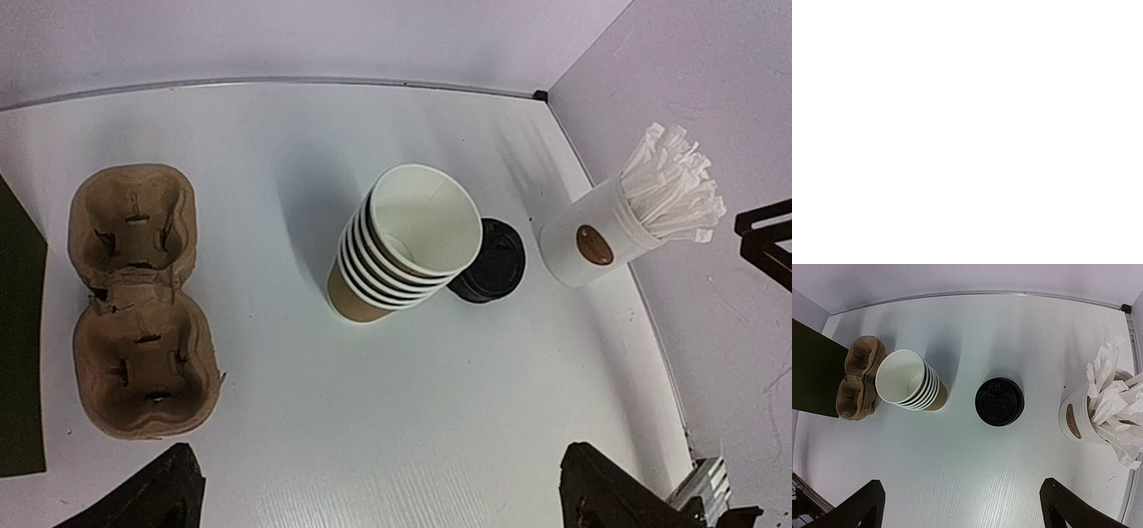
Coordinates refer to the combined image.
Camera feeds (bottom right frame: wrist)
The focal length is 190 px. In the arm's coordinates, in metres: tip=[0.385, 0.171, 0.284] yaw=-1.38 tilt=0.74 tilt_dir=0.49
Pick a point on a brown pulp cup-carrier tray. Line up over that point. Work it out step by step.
Brown pulp cup-carrier tray: at (858, 378)
Going straight down, the gripper lands at: (1000, 454)
Error right in the image ≈ -0.314 m
Error up in the image ≈ 0.173 m
Image right, in the arm's axes = (cos(yaw), sin(yaw)) = (cos(-1.38), sin(-1.38)) = (0.190, -0.982)
Image up, in the arm's axes = (-sin(yaw), cos(yaw)) = (0.982, 0.190)
Move = error right × image right + error up × image up = -0.314 × (0.190, -0.982) + 0.173 × (0.982, 0.190) = (0.110, 0.341) m
Goal = tip + move = (0.385, 0.171) + (0.110, 0.341) = (0.495, 0.512) m
Length of the move = √(0.110² + 0.341²) = 0.358 m
Lined up already (within 0.02 m)? 0.358 ≥ 0.02, so no
